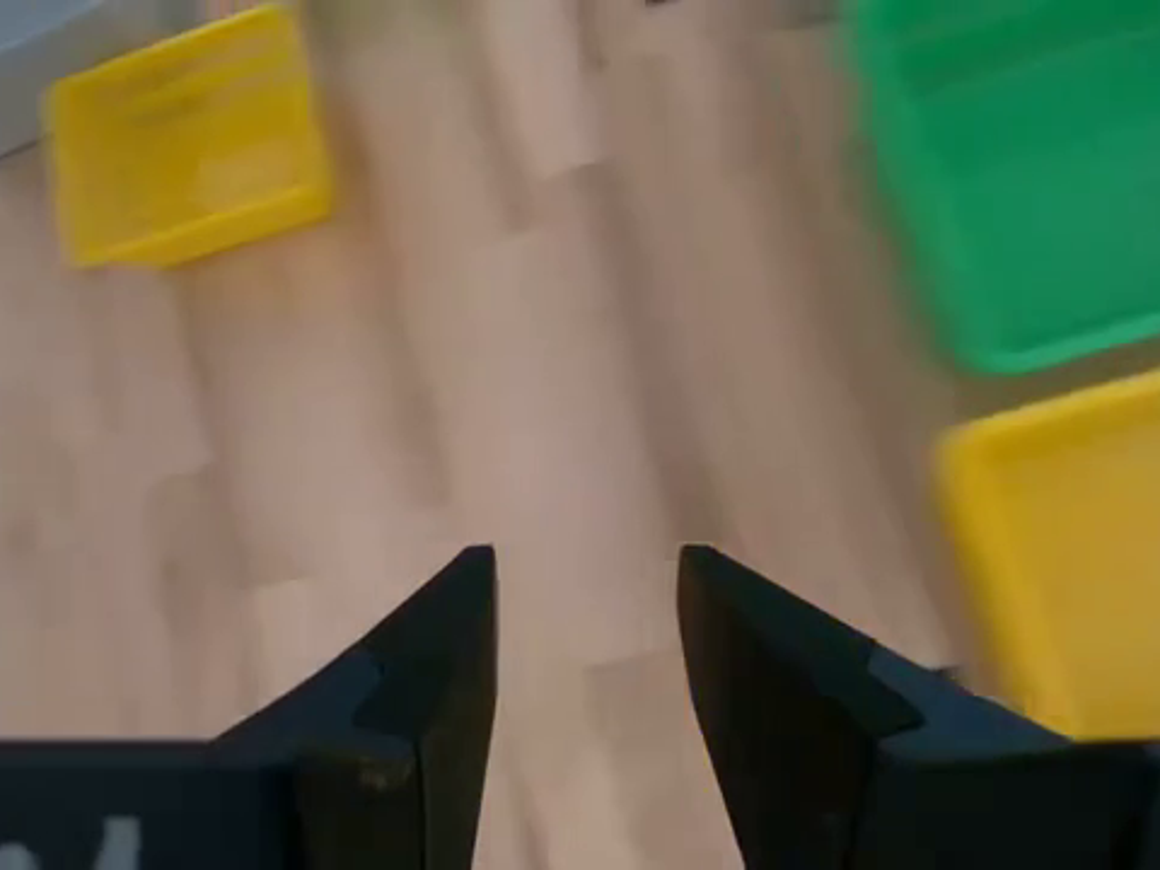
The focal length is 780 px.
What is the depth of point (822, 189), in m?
0.42
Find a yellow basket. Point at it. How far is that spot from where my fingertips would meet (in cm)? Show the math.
Where the fingertips would meet: at (597, 573), depth ≈ 10.9 cm
Yellow basket: at (187, 146), depth ≈ 48.9 cm
Ahead = object depth - fingertip depth = 48.9 - 10.9 = 38.0 cm
Right of the fingertips ≈ -22.1 cm
Down from the fingertips ≈ -20.4 cm
Total distance = sqrt(ahead^2 + right^2 + down^2) = sqrt(38.0^2 + (-22.1)^2 + (-20.4)^2) = 48.5 cm
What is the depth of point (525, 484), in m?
0.43
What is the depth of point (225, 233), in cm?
43.6
